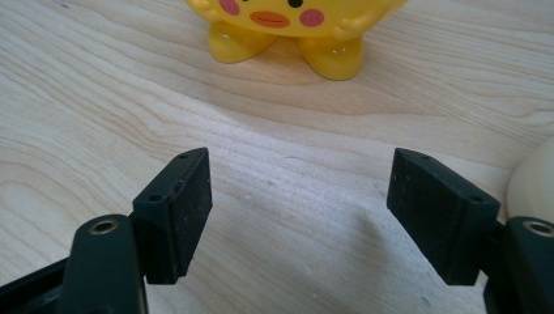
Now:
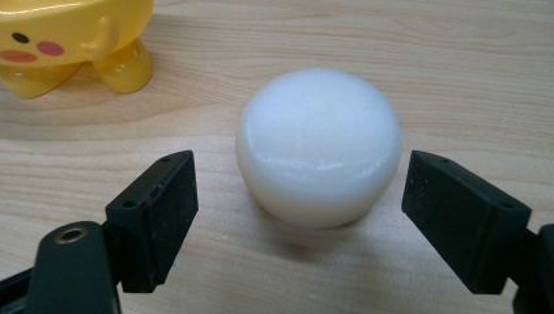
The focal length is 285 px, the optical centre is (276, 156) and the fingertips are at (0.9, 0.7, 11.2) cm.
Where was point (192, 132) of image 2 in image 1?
[420, 145]
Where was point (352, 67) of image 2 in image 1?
out of view
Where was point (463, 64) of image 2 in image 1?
out of view
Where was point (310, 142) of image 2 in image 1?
out of view
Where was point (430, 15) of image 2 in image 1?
out of view
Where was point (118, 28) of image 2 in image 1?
[387, 10]
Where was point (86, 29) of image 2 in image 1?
[361, 5]
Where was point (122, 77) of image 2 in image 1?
[343, 62]
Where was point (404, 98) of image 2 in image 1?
out of view
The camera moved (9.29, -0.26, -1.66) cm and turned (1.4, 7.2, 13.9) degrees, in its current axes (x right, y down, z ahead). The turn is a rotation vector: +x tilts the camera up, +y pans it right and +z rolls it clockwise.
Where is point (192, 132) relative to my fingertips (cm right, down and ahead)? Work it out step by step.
In image 1: (420, 145)
Lens distortion: small
With the camera's turn undone = (420, 145) rotated by (-1.4, -7.2, -13.9) degrees = (372, 124)
Parallax in x = 372 − 192 = 180 px
Pixels from centre = 372 − 276 = 96 px
Depth = (focal length × move right − pixels from centre × move ahead) ÷ parallax = (285 × 9.29 − 96 × (-1.66)) ÷ 180 = (2647.65 − (-159.36)) ÷ 180 = 2807.01 ÷ 180 = 15.6 cm
Right of the camera = (x − centre x) × depth ÷ focal length = (192 − 276) × 15.6 ÷ 285 = -4.6 cm
Down from the camera = (y − centre y) × depth ÷ focal length = (132 − 156) × 15.6 ÷ 285 = -1.3 cm
Offset = (right, down, depth) − fingertips = (-4.6, -1.3, 15.6) − (0.9, 0.7, 11.2) = (-5.5, -2.0, 4.4) cm
Would the fingertips close on that exact spot? no
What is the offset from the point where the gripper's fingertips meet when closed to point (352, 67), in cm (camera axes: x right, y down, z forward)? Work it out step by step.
In image 1: out of view, so can't triangulate
Estimated depth ≈ 17.5 cm
Right of the camera = (x − centre x) × depth ÷ focal length = (352 − 276) × 17.5 ÷ 285 = 4.7 cm
Down from the camera = (y − centre y) × depth ÷ focal length = (67 − 156) × 17.5 ÷ 285 = -5.5 cm
Offset = (right, down, depth) − fingertips = (4.7, -5.5, 17.5) − (0.9, 0.7, 11.2) = (3.8, -6.2, 6.3) cm
Would the fingertips close on that exact spot? no
